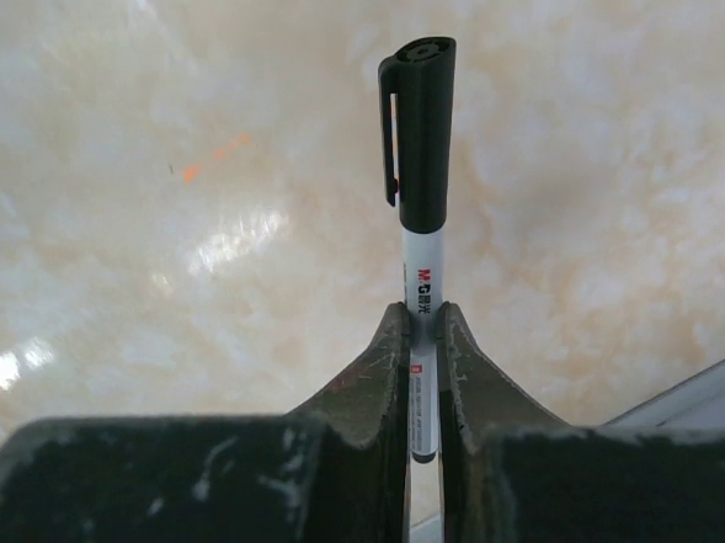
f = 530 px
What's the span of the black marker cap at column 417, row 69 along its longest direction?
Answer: About 4.0 cm.
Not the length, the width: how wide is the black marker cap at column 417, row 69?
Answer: About 1.3 cm.
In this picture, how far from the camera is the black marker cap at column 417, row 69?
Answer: About 9.6 cm.
